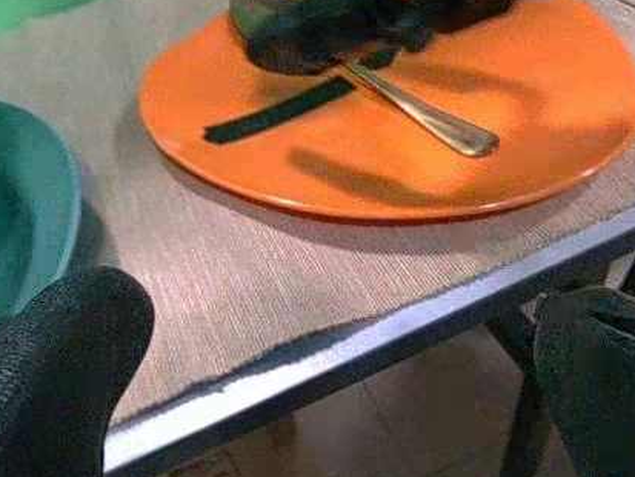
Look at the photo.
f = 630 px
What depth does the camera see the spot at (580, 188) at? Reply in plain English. The spot at (580, 188) is at a depth of 0.240 m.
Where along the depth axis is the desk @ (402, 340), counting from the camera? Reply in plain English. The distance between the lens and the desk @ (402, 340) is 0.211 m.
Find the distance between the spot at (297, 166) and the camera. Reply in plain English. Measured from the camera, the spot at (297, 166) is 0.258 m away.
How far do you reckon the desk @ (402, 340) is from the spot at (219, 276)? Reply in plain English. Measured in 3D, the distance from the desk @ (402, 340) to the spot at (219, 276) is 0.070 m.
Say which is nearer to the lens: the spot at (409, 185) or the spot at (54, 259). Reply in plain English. Of the spot at (54, 259) and the spot at (409, 185), the one nearer the lens is the spot at (54, 259).
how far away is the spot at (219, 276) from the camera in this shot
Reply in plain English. The scene depth at the spot at (219, 276) is 0.230 m.
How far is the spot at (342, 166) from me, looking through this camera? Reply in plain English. Seen from the camera, the spot at (342, 166) lies at a depth of 0.256 m.
